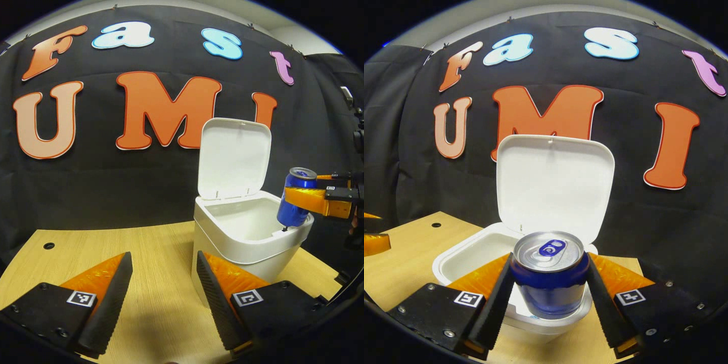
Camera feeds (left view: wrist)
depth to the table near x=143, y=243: 57 cm
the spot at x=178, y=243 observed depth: 58 cm
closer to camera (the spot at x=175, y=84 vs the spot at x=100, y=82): The spot at x=100, y=82
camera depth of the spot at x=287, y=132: 71 cm
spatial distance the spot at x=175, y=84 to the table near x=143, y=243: 68 cm
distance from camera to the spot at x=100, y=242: 53 cm
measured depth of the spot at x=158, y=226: 69 cm
